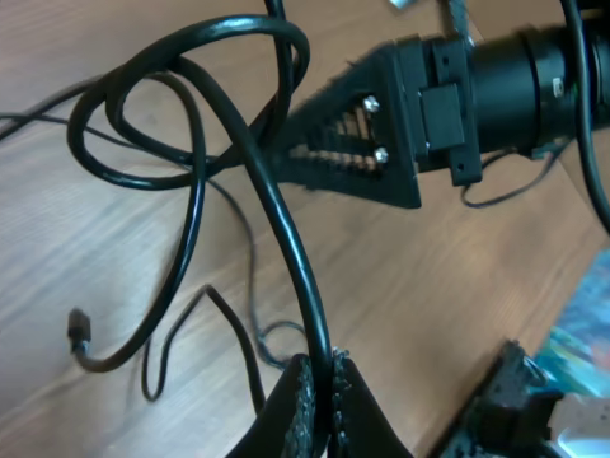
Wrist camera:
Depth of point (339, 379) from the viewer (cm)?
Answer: approx. 7.8 cm
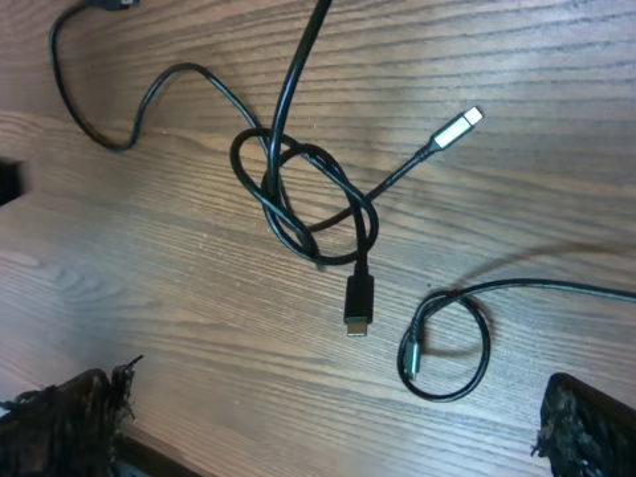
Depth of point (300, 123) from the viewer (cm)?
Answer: approx. 28.6 cm
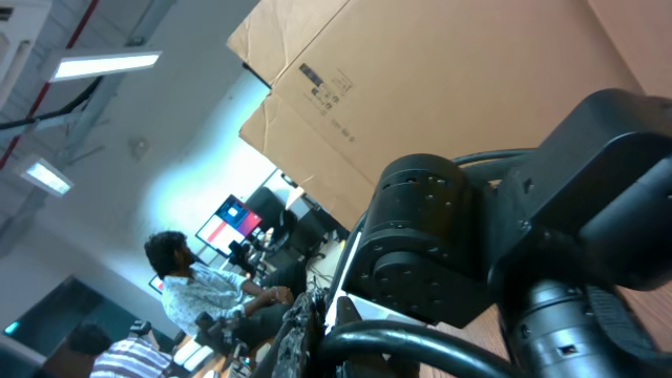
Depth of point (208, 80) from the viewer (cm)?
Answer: approx. 369.0 cm
